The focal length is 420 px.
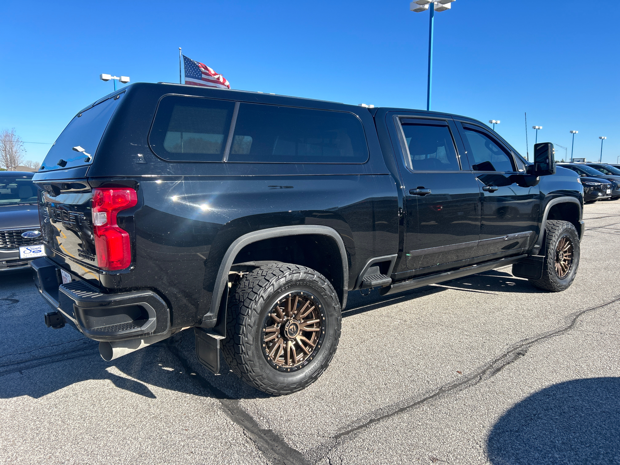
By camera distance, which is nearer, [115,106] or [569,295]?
[115,106]

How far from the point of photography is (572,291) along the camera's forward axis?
529cm

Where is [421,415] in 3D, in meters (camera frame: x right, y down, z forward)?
(0.68, 1.12, 2.59)

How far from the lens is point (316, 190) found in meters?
2.99

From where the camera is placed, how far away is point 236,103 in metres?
2.83

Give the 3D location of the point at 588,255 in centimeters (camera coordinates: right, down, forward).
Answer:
(499, 41, 756)

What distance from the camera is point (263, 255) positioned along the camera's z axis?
126 inches

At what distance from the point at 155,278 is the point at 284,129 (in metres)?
1.39

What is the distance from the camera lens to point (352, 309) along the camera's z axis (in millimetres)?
4492

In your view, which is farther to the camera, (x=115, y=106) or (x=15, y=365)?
(x=15, y=365)

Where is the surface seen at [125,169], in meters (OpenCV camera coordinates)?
(-1.02, -0.35, 2.33)

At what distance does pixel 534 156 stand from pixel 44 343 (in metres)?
5.11

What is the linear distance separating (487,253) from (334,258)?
2.09 meters

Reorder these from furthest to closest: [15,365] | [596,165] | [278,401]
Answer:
[596,165] → [15,365] → [278,401]

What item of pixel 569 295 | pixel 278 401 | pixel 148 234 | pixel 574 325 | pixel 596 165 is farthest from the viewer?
pixel 596 165

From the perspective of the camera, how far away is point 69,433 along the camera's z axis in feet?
8.06

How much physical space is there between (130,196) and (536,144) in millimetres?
3936

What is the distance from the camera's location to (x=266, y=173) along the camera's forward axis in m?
2.79

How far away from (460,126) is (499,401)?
8.85ft

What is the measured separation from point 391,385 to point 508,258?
8.48ft

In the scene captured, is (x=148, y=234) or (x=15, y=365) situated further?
(x=15, y=365)

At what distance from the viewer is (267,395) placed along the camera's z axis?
289cm

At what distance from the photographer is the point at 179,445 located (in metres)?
2.34
